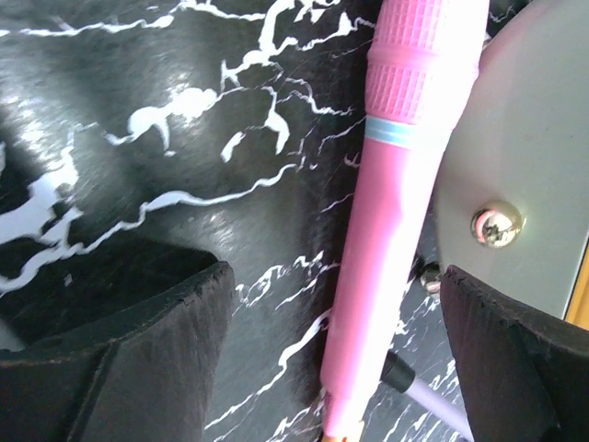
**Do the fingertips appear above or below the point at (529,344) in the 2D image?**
above

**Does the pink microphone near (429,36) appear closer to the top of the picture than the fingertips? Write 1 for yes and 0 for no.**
1

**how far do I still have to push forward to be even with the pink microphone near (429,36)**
5.9 cm

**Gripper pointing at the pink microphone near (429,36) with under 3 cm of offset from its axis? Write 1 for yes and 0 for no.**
0

